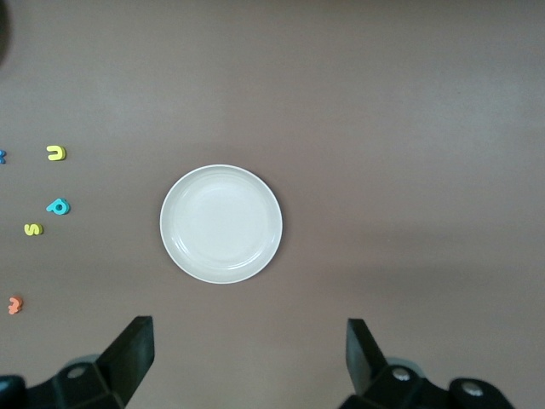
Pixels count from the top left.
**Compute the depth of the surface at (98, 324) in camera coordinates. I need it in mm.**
I'd estimate 588 mm.

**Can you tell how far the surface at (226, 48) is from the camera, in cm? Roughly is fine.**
I'd estimate 52 cm.

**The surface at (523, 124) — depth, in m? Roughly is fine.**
I'd say 0.53 m.

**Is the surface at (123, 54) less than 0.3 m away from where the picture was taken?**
Nope

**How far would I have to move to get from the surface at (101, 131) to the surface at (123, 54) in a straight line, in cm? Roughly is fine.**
My estimate is 13 cm.

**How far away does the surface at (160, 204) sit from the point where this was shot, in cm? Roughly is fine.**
The surface at (160, 204) sits about 56 cm away.

